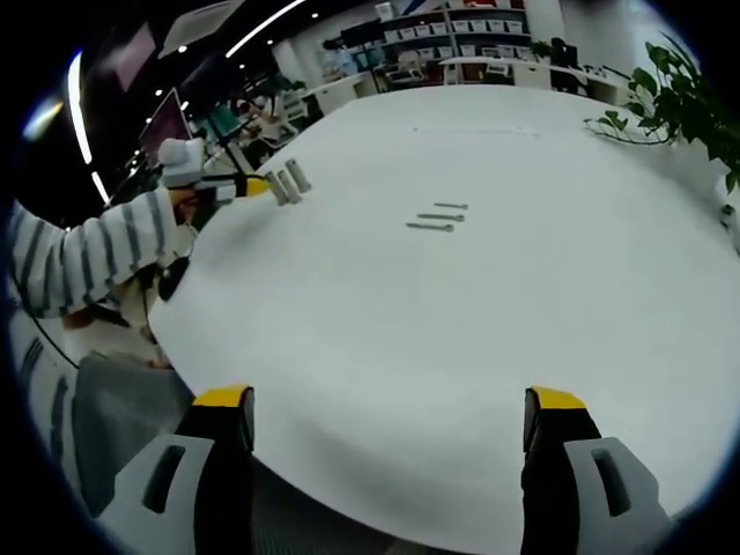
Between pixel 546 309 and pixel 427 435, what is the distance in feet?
0.434

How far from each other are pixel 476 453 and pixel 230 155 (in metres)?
2.166

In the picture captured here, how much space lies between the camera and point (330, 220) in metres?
0.317

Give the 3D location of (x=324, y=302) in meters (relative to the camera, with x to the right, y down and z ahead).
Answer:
(-0.056, 0.019, 0.236)

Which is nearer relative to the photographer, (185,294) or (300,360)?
(300,360)

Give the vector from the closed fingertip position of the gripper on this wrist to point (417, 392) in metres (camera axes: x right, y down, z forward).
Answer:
(0.022, 0.016, 0.036)

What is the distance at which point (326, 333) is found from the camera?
0.213m

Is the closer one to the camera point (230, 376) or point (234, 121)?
point (230, 376)

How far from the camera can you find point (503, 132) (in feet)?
1.171

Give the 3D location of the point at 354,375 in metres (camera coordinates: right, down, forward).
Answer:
(-0.021, 0.072, 0.183)

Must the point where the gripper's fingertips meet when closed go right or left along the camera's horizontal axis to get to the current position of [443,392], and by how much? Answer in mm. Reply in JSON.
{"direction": "right", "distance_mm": 39}

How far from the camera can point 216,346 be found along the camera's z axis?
24.6 centimetres

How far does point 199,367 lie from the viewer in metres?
0.235

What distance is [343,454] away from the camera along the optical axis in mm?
146

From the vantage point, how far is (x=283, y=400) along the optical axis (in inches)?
7.24

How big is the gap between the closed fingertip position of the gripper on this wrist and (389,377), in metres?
0.049

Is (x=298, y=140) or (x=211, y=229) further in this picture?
(x=298, y=140)

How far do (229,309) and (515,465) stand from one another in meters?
0.342

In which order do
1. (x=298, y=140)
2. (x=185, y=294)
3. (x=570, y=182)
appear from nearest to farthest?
(x=570, y=182) → (x=185, y=294) → (x=298, y=140)

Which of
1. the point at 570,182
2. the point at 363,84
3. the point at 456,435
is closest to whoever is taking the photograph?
the point at 456,435

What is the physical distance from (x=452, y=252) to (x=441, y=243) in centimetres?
1.7

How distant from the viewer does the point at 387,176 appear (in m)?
0.346

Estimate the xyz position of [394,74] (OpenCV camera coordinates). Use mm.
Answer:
(229, -3556, 3058)

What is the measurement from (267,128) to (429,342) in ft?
8.553

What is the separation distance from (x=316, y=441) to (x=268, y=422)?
0.169ft

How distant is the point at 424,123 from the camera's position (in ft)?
1.519

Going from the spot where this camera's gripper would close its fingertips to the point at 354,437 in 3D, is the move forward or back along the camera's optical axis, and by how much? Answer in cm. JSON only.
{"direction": "forward", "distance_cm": 2.7}
